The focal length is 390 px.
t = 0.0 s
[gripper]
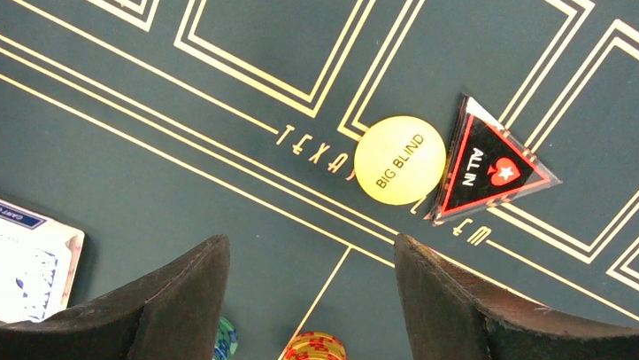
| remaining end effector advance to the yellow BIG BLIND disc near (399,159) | 7.1 centimetres |
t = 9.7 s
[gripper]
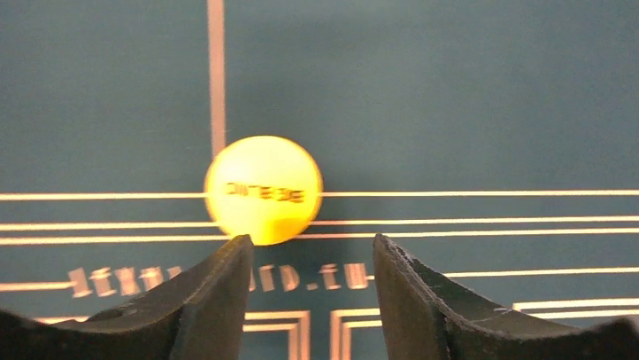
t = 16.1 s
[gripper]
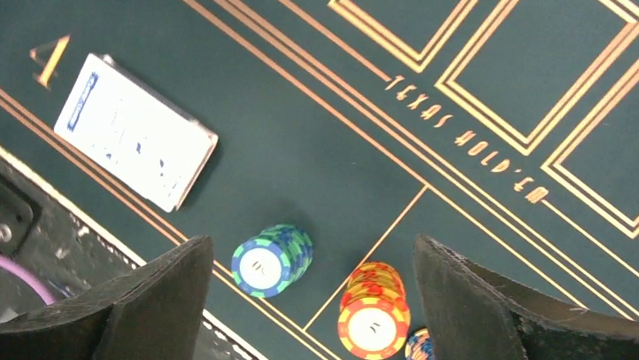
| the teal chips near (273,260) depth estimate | 24.6 centimetres |
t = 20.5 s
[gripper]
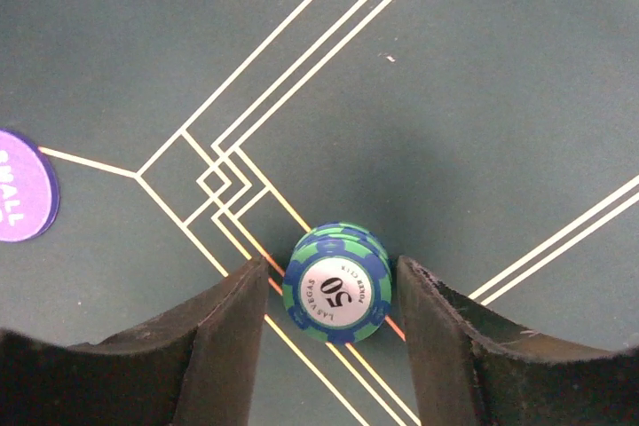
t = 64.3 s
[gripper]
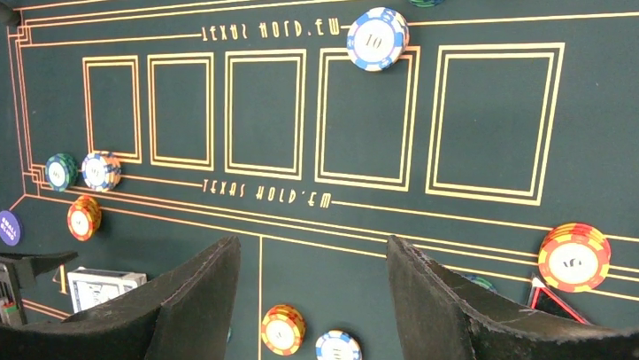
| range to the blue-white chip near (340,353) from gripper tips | 21.5 centimetres |
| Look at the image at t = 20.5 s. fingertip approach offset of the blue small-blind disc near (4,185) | 3.8 centimetres |
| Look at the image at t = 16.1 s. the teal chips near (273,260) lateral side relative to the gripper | left |
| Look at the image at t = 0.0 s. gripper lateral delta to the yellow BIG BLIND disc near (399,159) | 4.7 centimetres to the right |
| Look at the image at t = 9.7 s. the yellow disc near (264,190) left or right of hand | left |
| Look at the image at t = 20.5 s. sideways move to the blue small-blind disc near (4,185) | 13.8 centimetres to the left |
